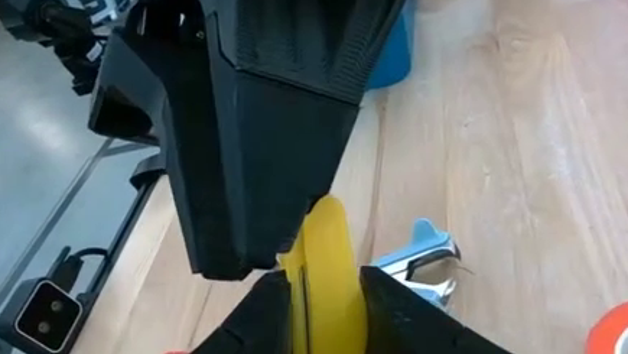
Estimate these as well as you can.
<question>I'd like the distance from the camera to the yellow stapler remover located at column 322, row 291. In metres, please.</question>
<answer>~0.093 metres</answer>
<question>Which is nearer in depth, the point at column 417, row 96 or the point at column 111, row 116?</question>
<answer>the point at column 111, row 116</answer>
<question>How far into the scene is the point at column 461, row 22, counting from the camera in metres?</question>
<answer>~0.467 metres</answer>
